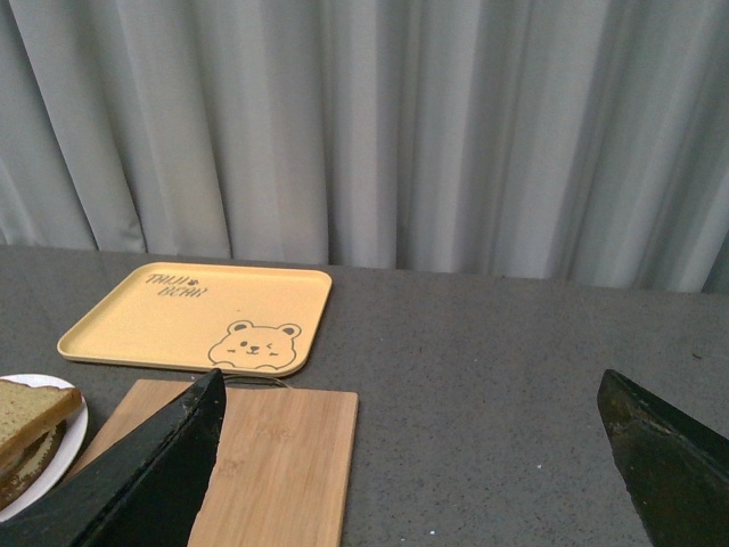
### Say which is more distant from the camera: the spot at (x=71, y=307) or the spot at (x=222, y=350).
spot at (x=71, y=307)

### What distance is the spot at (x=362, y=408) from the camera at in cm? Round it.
47

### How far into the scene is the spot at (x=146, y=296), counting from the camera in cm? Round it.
66

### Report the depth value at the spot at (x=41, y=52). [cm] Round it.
59

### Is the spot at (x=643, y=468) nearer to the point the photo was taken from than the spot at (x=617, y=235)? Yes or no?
yes

